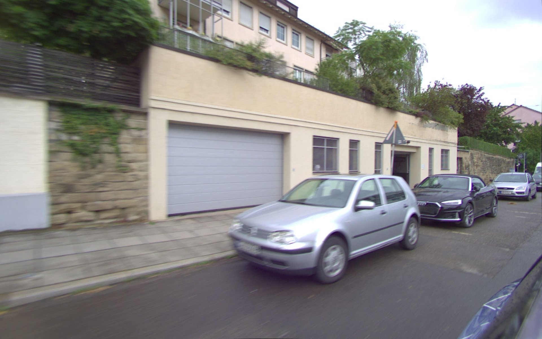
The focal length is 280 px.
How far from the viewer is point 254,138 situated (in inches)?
366

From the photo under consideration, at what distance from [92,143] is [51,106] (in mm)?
975

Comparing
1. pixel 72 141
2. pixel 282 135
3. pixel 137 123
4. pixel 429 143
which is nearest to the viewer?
pixel 72 141

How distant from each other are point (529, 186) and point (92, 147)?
19.5 m

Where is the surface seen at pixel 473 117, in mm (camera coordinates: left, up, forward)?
(-19315, 4350, 26215)

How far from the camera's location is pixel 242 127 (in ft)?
27.9

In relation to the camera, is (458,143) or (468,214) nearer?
(468,214)

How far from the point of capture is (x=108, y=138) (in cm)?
628

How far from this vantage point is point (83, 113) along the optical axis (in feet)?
19.7

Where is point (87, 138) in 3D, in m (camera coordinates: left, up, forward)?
(3.85, 0.57, 6.01)

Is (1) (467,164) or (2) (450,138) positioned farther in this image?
(1) (467,164)

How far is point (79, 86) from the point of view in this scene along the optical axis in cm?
633

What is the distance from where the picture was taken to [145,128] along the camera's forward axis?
22.4ft

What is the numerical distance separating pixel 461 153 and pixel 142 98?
2375cm

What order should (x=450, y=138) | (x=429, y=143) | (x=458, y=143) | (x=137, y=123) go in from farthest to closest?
(x=458, y=143) > (x=450, y=138) > (x=429, y=143) > (x=137, y=123)

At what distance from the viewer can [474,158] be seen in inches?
955

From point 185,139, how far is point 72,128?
2.60m

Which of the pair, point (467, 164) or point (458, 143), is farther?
point (458, 143)

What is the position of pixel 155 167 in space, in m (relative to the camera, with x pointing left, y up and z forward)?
(2.75, -0.02, 6.87)

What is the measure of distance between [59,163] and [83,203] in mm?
904

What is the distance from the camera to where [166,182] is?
24.5 ft

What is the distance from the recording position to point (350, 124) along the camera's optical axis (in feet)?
39.6

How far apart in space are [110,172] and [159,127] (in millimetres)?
1497
